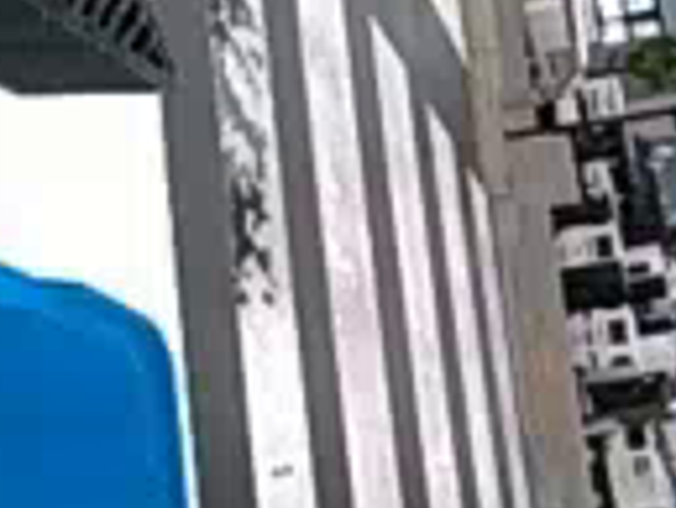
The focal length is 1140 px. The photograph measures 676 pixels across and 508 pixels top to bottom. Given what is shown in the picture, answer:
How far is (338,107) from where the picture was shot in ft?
13.527

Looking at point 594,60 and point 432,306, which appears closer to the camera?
point 432,306

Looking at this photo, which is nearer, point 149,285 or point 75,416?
point 75,416

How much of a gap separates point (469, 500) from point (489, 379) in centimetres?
111.3

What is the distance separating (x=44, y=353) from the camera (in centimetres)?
48.5

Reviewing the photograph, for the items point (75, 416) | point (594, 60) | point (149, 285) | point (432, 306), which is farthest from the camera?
point (594, 60)

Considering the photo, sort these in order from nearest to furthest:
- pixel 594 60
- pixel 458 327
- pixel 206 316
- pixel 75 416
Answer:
1. pixel 75 416
2. pixel 206 316
3. pixel 458 327
4. pixel 594 60

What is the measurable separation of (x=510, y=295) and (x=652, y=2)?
2.066 metres

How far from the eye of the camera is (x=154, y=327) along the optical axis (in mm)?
515

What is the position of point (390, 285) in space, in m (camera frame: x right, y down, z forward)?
(0.205, 0.120, 4.309)

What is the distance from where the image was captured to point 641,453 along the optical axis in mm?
7203

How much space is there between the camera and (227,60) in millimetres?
3166

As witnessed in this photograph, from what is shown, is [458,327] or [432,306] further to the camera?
[458,327]

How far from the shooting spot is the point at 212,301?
9.081ft

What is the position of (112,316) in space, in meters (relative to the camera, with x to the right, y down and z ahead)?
(-0.088, 0.027, 0.490)

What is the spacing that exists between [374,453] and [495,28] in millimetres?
4293

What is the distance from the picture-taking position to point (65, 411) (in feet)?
1.643

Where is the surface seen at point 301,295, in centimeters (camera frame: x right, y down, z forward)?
(-9.2, 12.5, 336.3)

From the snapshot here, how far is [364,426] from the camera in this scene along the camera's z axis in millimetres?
3669

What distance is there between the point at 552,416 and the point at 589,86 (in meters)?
2.123

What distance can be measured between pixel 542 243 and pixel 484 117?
86.4cm

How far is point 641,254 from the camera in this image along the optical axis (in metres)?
7.200

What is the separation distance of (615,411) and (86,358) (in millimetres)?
7074
